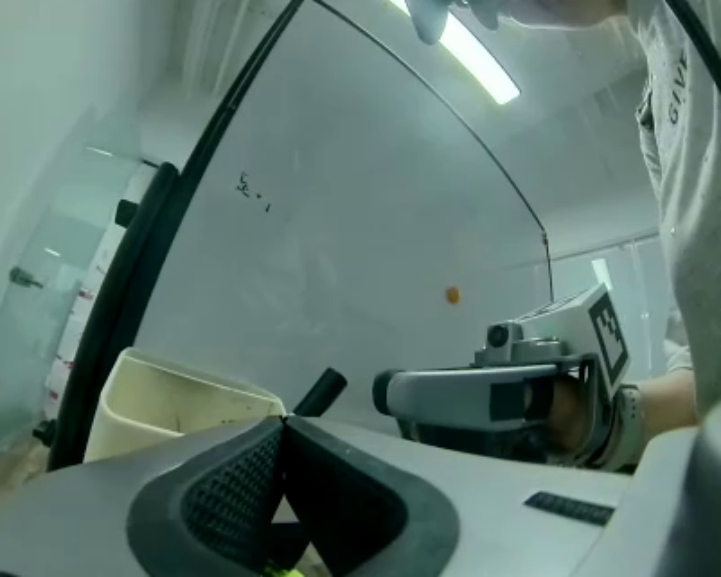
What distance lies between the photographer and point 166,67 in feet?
6.096

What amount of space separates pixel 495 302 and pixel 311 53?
64.2 centimetres

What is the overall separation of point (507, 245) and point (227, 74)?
316.8 centimetres

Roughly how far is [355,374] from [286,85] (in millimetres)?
410

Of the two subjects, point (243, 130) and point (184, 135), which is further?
point (184, 135)

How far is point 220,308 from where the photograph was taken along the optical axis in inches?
8.84

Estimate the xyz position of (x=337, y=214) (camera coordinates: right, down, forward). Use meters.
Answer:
(-0.028, -0.095, 0.344)

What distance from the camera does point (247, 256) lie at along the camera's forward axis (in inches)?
9.88

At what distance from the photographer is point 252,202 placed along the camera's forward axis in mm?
264

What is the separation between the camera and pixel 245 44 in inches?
77.63

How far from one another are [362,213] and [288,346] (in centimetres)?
21.1

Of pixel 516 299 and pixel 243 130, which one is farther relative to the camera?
pixel 516 299

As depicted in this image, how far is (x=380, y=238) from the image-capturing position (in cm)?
39.3

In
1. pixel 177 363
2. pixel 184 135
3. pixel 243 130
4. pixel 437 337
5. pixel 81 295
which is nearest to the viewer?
pixel 177 363

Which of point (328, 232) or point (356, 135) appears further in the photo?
point (356, 135)

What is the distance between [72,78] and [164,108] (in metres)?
1.481

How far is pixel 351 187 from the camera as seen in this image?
37.2 cm

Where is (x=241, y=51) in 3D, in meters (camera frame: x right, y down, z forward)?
(-1.028, -2.436, 2.028)

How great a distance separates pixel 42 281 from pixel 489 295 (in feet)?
7.703

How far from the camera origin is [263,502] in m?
0.079

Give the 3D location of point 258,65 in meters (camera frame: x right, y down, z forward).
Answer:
(-0.125, -0.321, 0.301)

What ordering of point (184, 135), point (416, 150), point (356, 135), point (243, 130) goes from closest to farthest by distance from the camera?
point (243, 130) → point (356, 135) → point (416, 150) → point (184, 135)

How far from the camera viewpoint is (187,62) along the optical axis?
1885 millimetres
